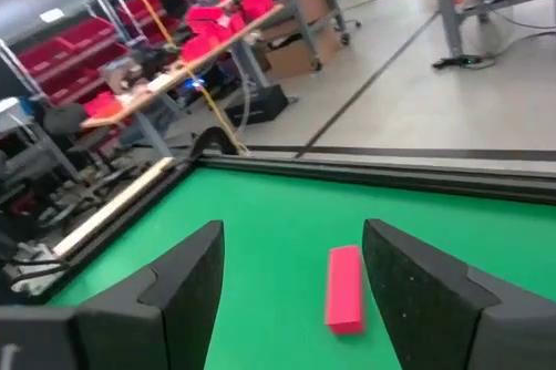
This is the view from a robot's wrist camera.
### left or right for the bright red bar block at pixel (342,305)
Right.

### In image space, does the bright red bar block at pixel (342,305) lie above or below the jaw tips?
Below.

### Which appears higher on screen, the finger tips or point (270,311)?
The finger tips.

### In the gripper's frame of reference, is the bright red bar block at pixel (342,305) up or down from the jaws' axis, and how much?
Down 13.4 cm.

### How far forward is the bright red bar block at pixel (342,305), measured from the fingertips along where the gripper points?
~12.5 cm.

